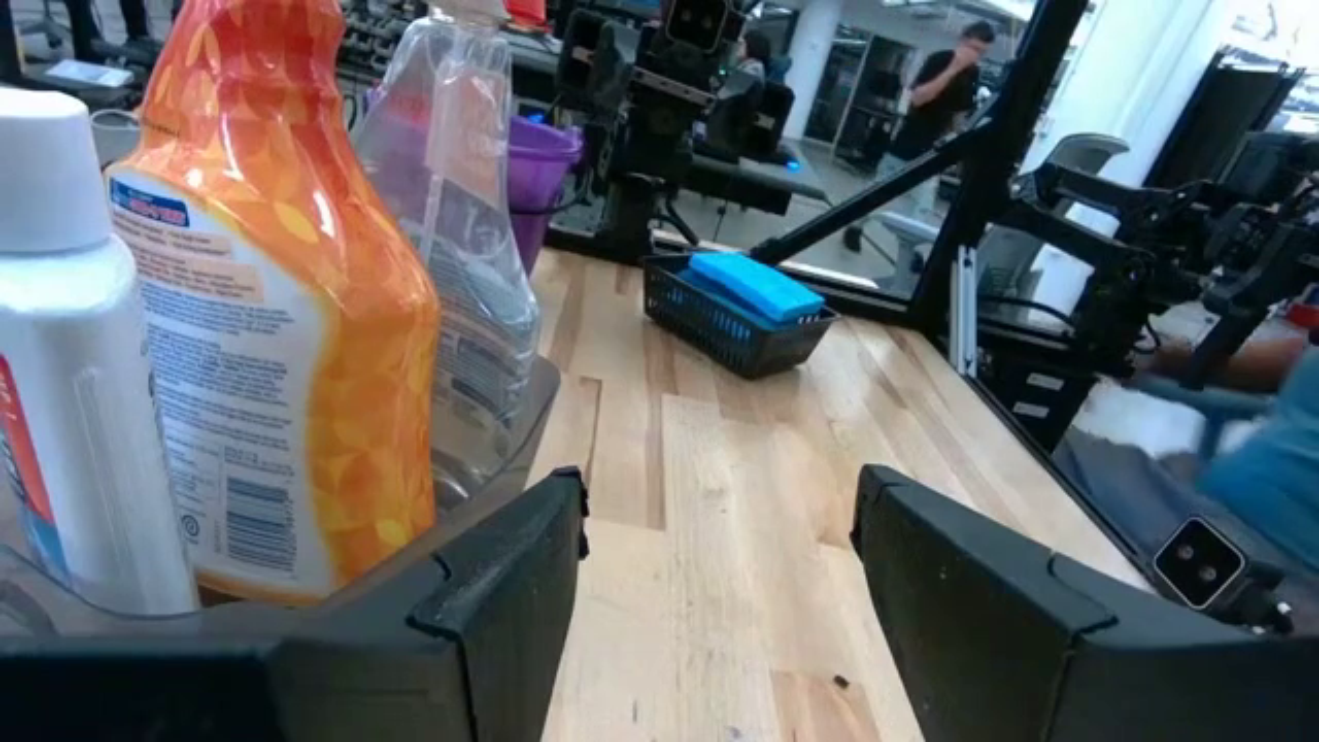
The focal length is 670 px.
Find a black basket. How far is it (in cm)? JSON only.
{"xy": [757, 349], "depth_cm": 53.0}
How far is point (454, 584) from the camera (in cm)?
6.7
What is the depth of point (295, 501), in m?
0.218
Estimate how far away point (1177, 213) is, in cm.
73.1
